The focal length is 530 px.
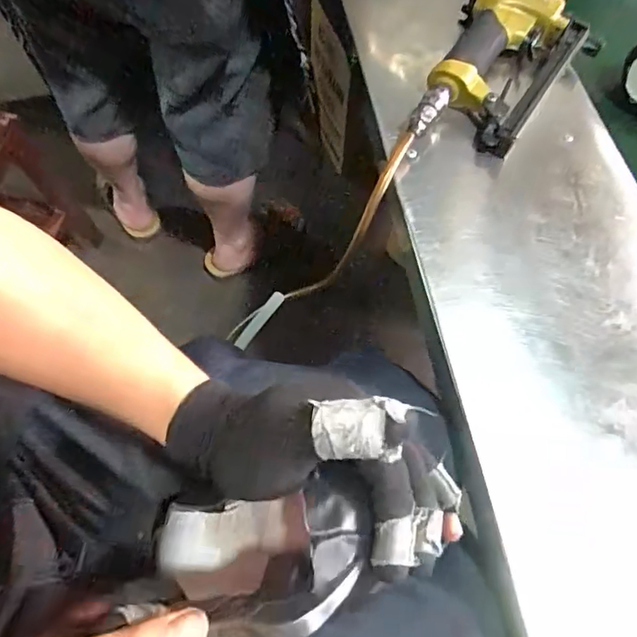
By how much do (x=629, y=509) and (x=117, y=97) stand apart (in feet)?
2.76

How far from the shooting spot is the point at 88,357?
29.4 cm

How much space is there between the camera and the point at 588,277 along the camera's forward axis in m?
0.42

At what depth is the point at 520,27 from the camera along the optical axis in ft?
1.67

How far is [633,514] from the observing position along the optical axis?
1.190 ft

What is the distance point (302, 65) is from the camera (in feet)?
2.37

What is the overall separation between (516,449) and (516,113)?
29.6 cm

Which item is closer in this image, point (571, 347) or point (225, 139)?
point (571, 347)

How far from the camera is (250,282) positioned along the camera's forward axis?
1226 millimetres

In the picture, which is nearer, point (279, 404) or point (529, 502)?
point (279, 404)

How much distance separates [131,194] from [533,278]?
0.91m

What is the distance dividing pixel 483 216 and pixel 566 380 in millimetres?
152

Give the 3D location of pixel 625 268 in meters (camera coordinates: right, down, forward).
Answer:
(0.256, -0.042, 0.428)

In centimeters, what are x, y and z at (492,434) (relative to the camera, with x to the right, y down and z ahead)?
(12.8, 8.5, 38.9)

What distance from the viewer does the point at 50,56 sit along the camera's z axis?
0.77m

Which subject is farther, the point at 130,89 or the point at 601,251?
the point at 130,89

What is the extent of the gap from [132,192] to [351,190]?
1.492 feet

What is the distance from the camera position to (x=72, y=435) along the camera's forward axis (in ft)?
1.33

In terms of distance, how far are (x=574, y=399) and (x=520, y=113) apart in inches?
10.25

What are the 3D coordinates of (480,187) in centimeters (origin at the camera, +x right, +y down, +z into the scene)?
(14.7, -11.9, 46.6)

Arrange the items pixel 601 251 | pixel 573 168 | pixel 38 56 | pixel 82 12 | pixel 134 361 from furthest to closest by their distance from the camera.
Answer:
pixel 38 56 → pixel 82 12 → pixel 573 168 → pixel 601 251 → pixel 134 361

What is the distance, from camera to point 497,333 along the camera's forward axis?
0.41 m

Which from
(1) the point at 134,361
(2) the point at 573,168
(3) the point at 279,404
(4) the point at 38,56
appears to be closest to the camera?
(3) the point at 279,404
